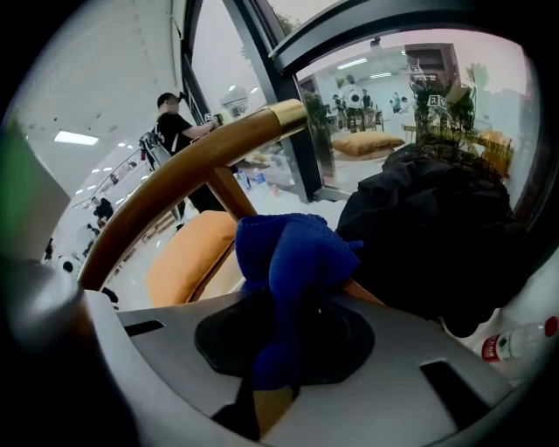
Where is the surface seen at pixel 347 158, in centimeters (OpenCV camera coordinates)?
(46.5, -47.7, 87.7)

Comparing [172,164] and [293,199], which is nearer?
[172,164]

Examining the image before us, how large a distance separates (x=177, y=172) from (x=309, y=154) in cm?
60.8

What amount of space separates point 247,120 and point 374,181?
0.297 m

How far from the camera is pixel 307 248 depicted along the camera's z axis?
8.7 cm

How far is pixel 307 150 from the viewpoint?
1.816 ft

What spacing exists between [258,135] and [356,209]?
26.4cm

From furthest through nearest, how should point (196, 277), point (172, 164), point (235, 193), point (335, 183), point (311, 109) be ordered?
1. point (335, 183)
2. point (311, 109)
3. point (196, 277)
4. point (235, 193)
5. point (172, 164)

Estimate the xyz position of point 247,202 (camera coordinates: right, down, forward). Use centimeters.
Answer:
(-3.0, -1.5, 10.2)

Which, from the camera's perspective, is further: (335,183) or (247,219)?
(335,183)

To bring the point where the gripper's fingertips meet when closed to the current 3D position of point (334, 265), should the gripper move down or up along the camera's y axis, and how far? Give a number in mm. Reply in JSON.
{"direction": "up", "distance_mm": 21}

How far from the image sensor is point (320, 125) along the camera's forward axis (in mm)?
532

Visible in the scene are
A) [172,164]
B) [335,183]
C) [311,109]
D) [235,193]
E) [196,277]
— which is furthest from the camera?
[335,183]

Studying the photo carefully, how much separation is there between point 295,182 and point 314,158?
0.156m

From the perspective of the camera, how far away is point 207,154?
0.228 ft

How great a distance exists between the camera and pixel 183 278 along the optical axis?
34.2 centimetres

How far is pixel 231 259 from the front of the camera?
426mm

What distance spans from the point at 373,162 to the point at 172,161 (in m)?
1.009

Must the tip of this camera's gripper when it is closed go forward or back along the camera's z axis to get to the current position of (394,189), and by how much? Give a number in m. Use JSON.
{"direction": "forward", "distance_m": 0.098}

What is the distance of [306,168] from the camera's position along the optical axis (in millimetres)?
594

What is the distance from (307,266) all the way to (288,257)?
1.4 centimetres

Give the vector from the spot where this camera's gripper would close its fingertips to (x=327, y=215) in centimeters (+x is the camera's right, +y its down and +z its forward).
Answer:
(17.1, -8.0, 38.1)

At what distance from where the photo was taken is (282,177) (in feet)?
3.144

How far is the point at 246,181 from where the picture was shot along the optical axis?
110.3 centimetres

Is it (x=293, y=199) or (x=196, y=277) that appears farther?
(x=293, y=199)

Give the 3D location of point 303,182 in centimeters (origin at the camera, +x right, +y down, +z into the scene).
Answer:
(9.0, -19.5, 62.1)

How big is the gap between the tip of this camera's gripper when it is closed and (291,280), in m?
0.028
